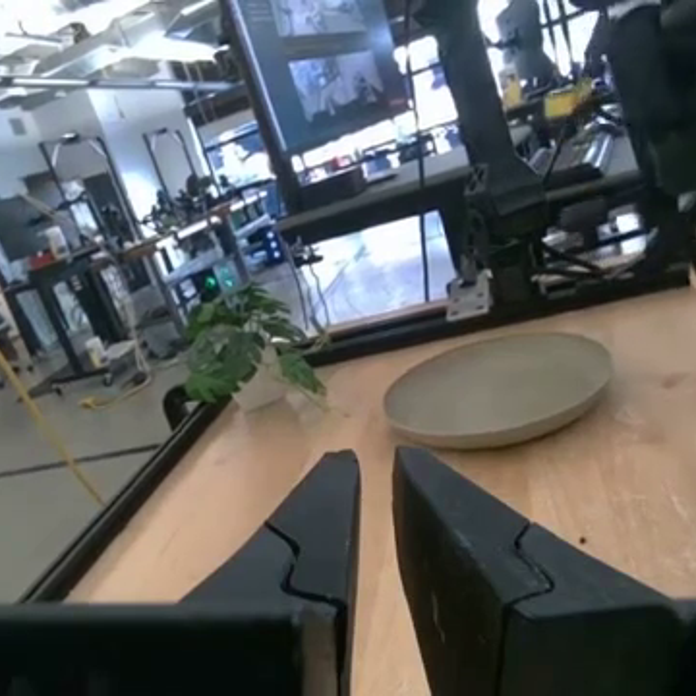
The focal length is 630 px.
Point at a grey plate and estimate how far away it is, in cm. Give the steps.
Location: (495, 393)
Opposite edges: (386, 417), (611, 367)
Size in the image = √((611 − 386)² + (417 − 367)²) = 230 px
Actual size ≈ 18.8 cm
Distance = focal length × actual size / size in the image = 630 × 18.8 / 230 = 51.5 cm
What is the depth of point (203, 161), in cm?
483.0
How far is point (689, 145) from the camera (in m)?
0.409
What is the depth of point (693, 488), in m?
0.367
